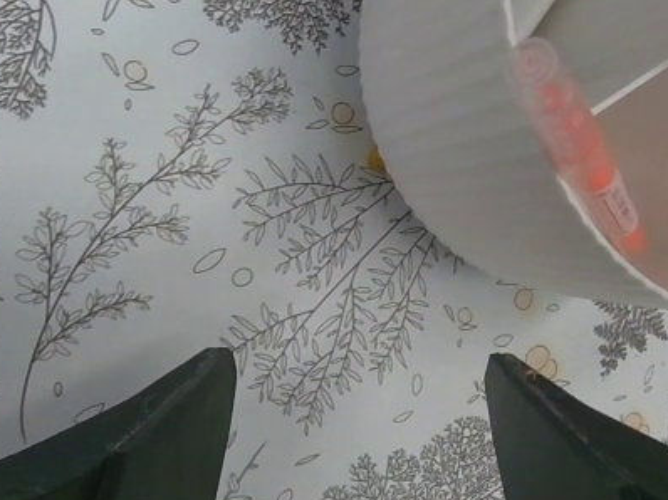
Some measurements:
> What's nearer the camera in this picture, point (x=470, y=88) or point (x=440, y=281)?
point (x=470, y=88)
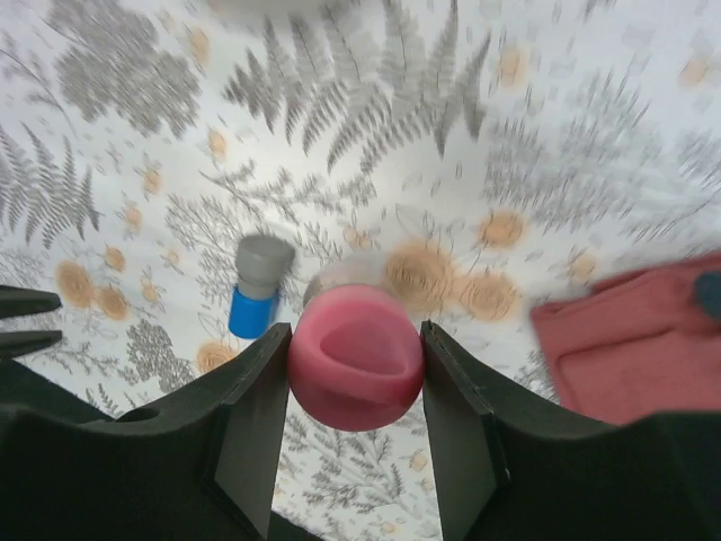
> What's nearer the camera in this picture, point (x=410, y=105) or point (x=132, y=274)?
point (x=410, y=105)
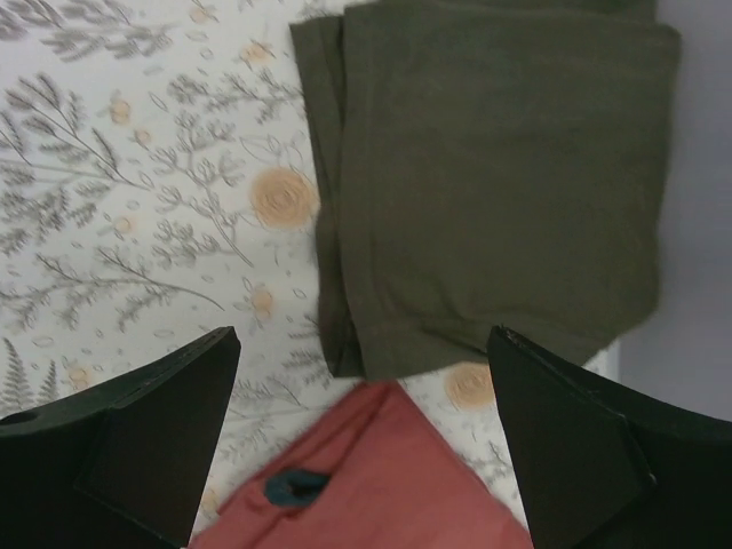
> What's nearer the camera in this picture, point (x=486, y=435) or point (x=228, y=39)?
point (x=228, y=39)
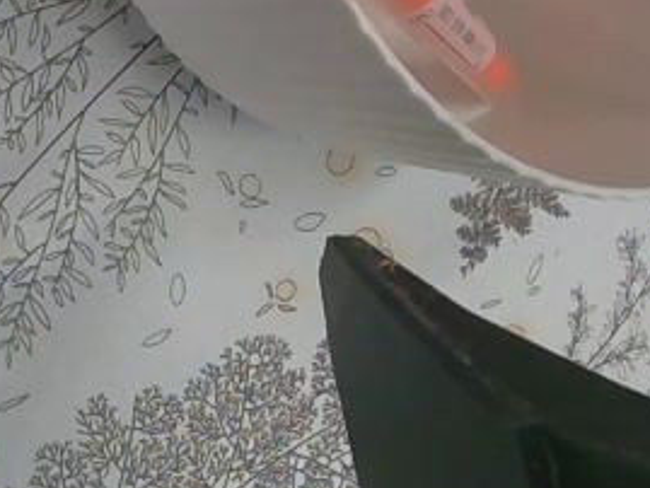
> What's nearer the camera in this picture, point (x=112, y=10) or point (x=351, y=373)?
point (x=351, y=373)
